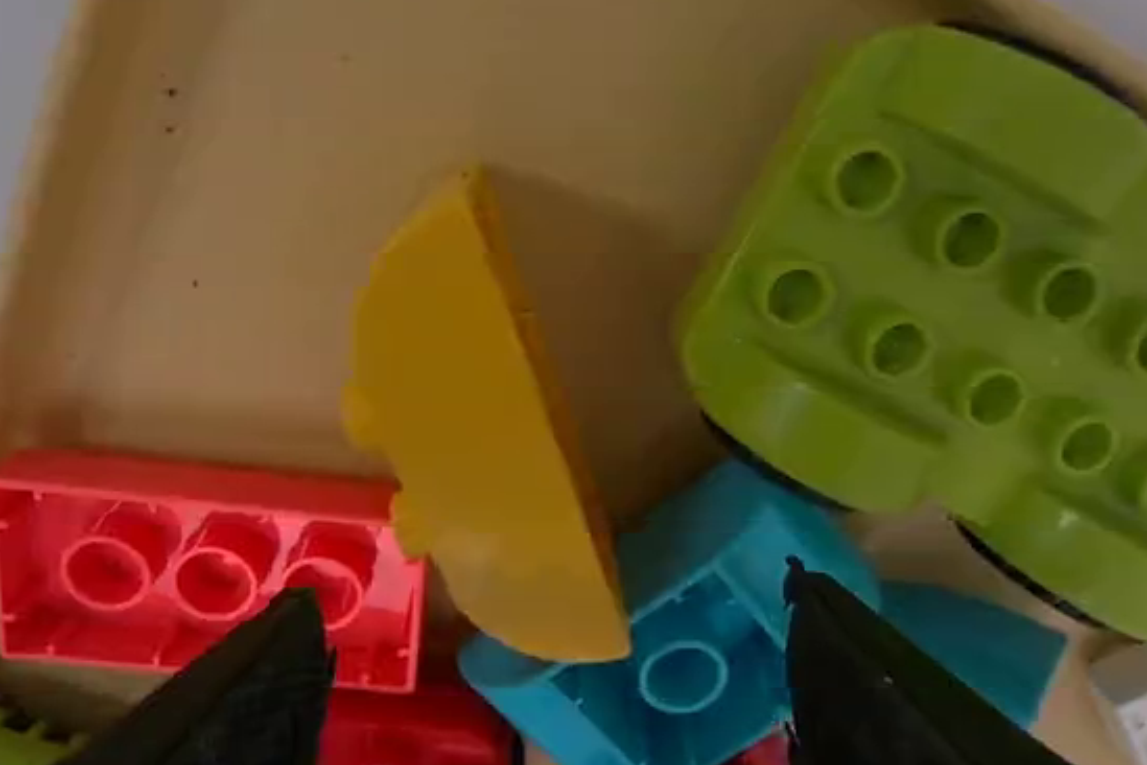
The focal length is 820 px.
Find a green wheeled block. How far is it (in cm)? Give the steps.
Pixel: (955, 276)
Edges: (922, 502), (1114, 100)
Size in the image = √((1114 − 922)² + (502 − 100)²) = 445 px
Real size ≈ 5.6 cm
Depth = focal length × real size ÷ size in the image = 820 × 5.6 ÷ 445 = 10.3 cm
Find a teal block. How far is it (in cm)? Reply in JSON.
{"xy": [705, 653], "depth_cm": 12.3}
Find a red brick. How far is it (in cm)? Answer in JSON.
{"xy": [214, 550], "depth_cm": 12.1}
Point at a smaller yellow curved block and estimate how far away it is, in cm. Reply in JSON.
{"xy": [485, 446], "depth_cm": 9.8}
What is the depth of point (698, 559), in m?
0.117
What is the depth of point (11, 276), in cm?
11.0
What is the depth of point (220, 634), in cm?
12.8
